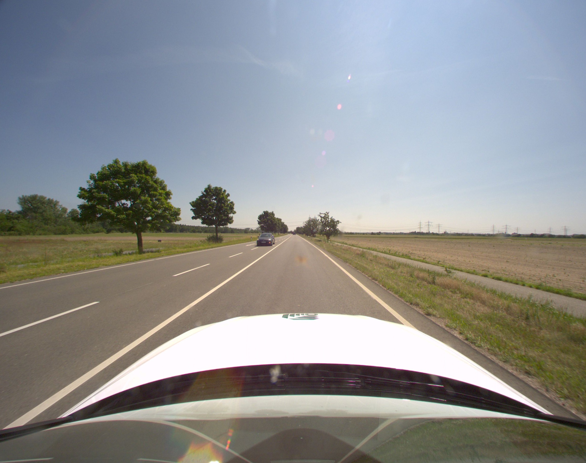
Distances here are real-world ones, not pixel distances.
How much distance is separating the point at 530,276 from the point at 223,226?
3131cm

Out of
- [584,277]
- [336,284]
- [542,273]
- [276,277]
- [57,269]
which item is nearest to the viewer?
[336,284]

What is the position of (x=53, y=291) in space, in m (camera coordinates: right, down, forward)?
(-6.56, 1.62, 5.91)

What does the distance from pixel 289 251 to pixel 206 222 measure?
19.4m

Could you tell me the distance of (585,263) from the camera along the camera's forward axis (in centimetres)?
1936

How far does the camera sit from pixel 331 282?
663 cm

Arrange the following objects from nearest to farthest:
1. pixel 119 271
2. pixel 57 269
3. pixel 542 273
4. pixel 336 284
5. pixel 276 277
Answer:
pixel 336 284 < pixel 276 277 < pixel 119 271 < pixel 57 269 < pixel 542 273

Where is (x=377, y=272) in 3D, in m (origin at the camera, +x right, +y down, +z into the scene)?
(2.99, 1.55, 8.16)

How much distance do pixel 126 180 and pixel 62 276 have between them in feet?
32.2

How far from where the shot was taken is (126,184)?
1556 cm

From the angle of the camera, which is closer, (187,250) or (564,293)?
(564,293)

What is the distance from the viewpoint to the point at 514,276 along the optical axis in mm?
13789

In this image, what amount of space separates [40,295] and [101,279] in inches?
75.7

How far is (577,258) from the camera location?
23834 millimetres

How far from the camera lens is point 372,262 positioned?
37.1 feet

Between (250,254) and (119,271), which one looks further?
(250,254)

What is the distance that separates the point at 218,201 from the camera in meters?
31.8

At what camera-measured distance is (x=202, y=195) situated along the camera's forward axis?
31475mm

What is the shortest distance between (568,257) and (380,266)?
105 ft

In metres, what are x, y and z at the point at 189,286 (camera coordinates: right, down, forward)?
(-3.11, 1.59, 6.31)

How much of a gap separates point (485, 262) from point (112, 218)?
30.9 meters

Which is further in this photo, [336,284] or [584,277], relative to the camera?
[584,277]

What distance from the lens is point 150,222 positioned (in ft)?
56.4
